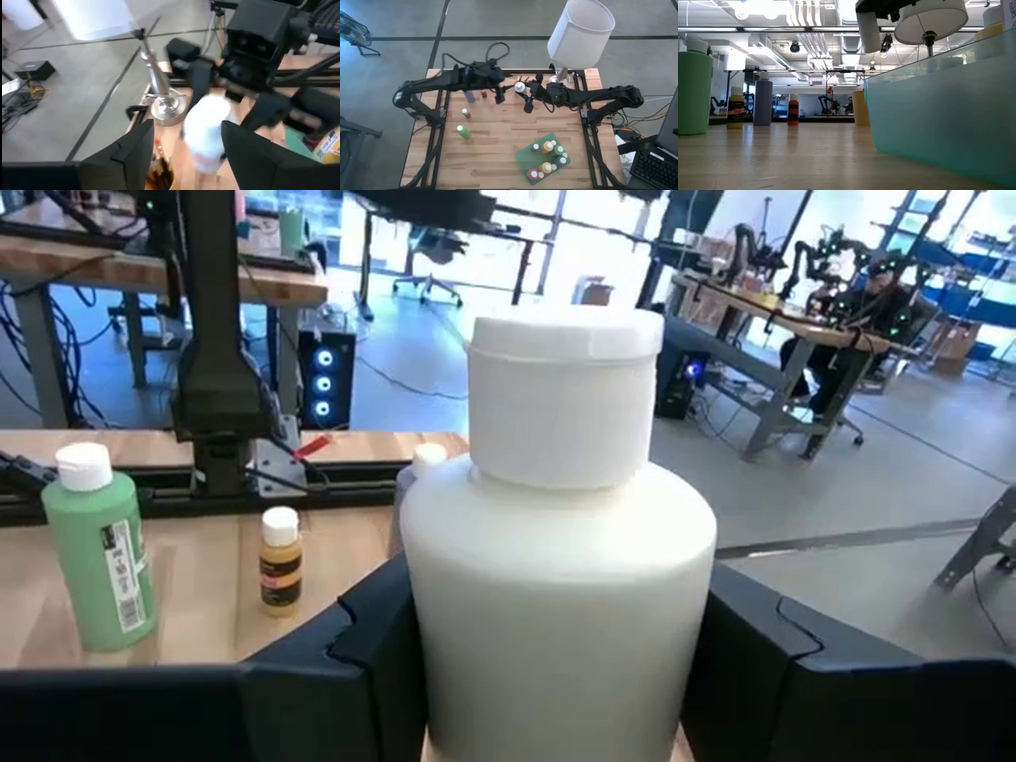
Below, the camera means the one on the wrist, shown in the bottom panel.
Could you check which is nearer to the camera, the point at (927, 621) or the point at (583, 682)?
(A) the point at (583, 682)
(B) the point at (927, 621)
(A) the point at (583, 682)
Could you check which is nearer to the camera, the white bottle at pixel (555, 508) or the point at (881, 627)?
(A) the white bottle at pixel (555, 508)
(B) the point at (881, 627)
(A) the white bottle at pixel (555, 508)
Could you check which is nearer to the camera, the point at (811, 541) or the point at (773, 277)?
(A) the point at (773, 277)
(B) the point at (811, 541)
(B) the point at (811, 541)
